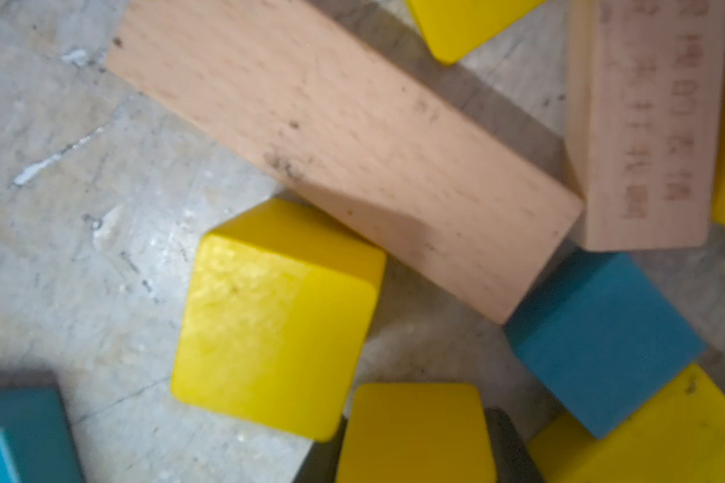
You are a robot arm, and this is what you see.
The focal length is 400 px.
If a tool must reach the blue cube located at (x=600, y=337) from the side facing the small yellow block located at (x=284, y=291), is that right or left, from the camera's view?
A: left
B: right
A
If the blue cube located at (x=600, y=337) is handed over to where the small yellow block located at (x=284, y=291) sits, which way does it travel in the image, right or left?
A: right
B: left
B
